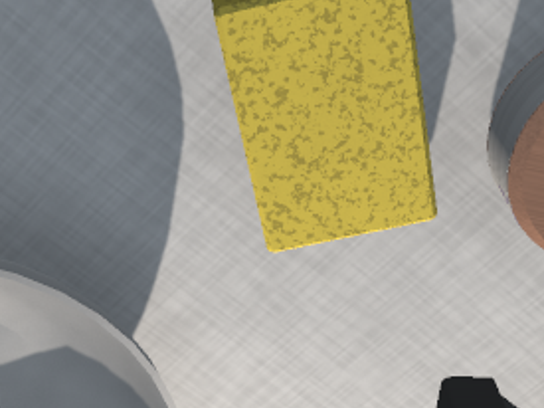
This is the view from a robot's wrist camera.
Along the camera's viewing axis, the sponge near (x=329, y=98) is 36cm out.
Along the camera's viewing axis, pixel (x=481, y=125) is 40cm out.
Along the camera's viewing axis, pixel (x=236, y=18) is 34cm out.
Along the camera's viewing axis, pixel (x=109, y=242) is 41cm out.
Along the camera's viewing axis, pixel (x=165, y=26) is 36cm out.
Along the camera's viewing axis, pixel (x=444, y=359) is 45cm out.
